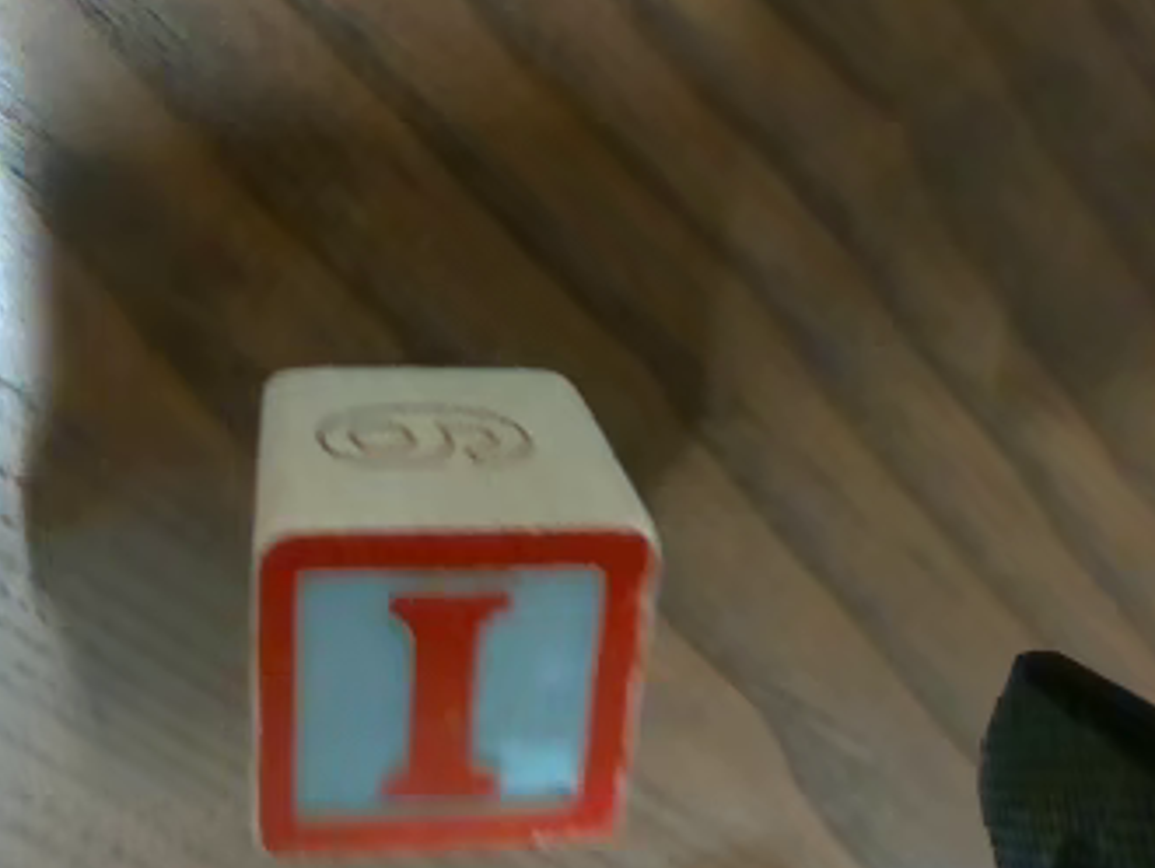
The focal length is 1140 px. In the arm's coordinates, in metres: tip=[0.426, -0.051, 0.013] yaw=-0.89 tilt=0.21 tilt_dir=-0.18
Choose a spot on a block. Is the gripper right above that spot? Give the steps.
Block: pixel (456, 533)
Going straight down, the gripper lands at: (440, 708)
Offset right in the image ≈ 0.000 m
Offset up in the image ≈ 0.021 m
Image right, in the arm's axes = (cos(yaw), sin(yaw)) = (cos(-0.89), sin(-0.89)) = (0.629, -0.777)
Image up, in the arm's axes = (-sin(yaw), cos(yaw)) = (0.777, 0.629)
Move = offset right * image right + offset up * image up = 0.000 * (0.629, -0.777) + 0.021 * (0.777, 0.629) = (0.016, 0.013) m
Target = tip + move = (0.426, -0.051) + (0.016, 0.013) = (0.442, -0.038) m
Distance to move = sqrt(0.016^2 + 0.013^2) = 0.021 m
Lined up (within 0.02 m)? 0.021 >= 0.02, so no
